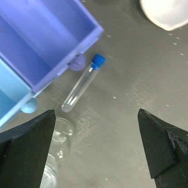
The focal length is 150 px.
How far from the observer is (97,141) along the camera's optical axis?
0.230 m

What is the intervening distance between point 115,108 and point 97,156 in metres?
0.084

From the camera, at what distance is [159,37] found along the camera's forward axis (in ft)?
0.594

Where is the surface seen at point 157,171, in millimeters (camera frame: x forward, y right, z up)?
(101, 42, -52)

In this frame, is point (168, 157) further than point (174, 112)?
No

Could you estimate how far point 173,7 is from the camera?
0.517 feet

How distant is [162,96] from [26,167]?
17.8 centimetres

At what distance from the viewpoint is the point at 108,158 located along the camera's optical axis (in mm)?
238

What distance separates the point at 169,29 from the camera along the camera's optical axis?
15.7cm

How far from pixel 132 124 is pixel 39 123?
5.69 inches

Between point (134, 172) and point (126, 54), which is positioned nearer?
point (126, 54)

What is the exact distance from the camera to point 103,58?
0.601ft

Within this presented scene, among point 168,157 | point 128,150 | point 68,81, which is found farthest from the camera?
point 128,150

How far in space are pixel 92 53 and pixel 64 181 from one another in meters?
0.215

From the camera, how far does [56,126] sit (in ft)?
0.731

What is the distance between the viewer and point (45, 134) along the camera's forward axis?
122 mm

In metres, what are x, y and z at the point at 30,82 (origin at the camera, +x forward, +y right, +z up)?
(0.128, -0.054, 0.009)
